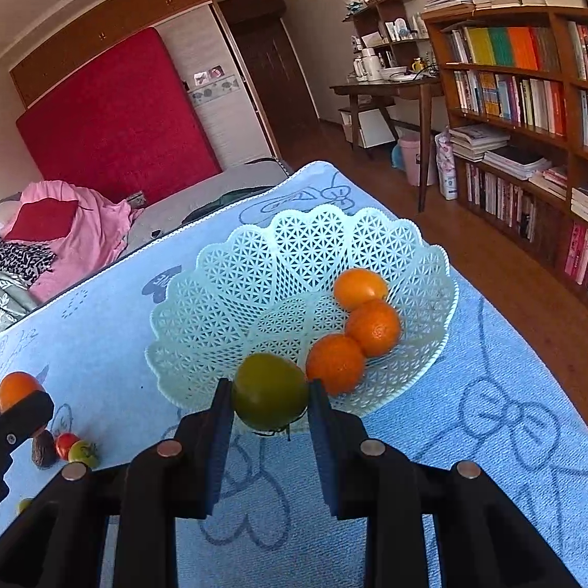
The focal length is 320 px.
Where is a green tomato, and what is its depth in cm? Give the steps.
Pixel: (270, 391)
Edges: (270, 353), (270, 431)
Size in the image = 431 - 353 = 78 px
True size ≈ 2.9 cm
Distance = focal length × true size / size in the image = 320 × 2.9 / 78 = 11.9 cm
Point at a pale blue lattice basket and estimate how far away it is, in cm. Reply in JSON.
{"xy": [258, 290], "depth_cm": 29.3}
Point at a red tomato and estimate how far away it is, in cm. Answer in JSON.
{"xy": [65, 440], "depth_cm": 23.1}
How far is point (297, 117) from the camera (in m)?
4.611
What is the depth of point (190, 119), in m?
2.537
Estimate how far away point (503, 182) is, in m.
1.143
